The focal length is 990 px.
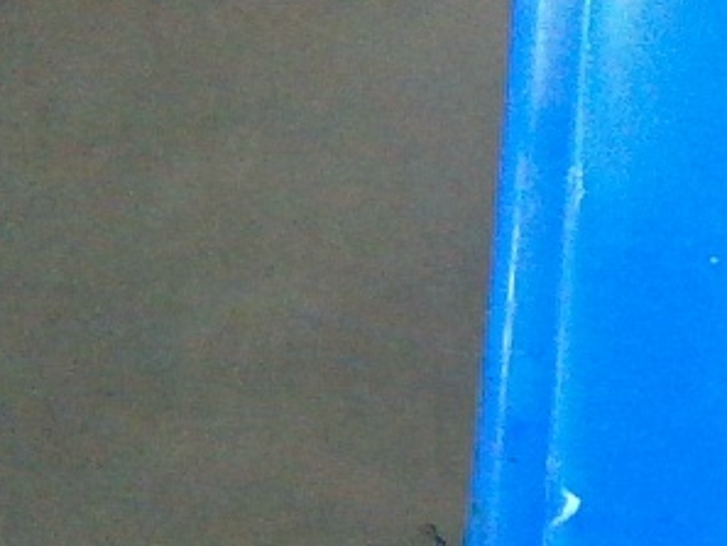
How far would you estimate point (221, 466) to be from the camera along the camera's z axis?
487 millimetres

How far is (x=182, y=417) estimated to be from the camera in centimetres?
51.4

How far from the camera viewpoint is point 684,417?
0.065m

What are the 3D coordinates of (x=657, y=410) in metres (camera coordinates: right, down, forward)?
(0.020, 0.009, 0.065)

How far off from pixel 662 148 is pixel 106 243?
58.9 centimetres

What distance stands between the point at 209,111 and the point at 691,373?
2.330ft

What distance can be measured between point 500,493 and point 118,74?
76.1 centimetres

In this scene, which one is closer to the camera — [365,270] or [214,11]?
[365,270]

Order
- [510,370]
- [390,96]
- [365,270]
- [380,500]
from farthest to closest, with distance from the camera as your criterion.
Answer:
[390,96], [365,270], [380,500], [510,370]

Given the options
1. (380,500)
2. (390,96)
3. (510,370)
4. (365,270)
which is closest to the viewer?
(510,370)

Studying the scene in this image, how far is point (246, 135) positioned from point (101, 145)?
98 mm

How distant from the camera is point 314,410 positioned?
511 mm

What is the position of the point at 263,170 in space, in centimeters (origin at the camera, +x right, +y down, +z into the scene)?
(-6.5, -6.8, 68.6)

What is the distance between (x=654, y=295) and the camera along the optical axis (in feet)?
0.221

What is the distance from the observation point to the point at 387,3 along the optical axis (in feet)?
2.854

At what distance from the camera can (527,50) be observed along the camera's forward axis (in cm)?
8.2

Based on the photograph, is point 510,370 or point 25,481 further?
point 25,481

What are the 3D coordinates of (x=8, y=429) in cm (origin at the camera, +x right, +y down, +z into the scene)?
(-17.4, 7.9, 51.5)

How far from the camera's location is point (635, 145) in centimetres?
7.2

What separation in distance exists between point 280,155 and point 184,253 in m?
0.116

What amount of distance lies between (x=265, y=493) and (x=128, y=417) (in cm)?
9.0

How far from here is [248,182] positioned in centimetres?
67.6

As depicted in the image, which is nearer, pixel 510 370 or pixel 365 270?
pixel 510 370
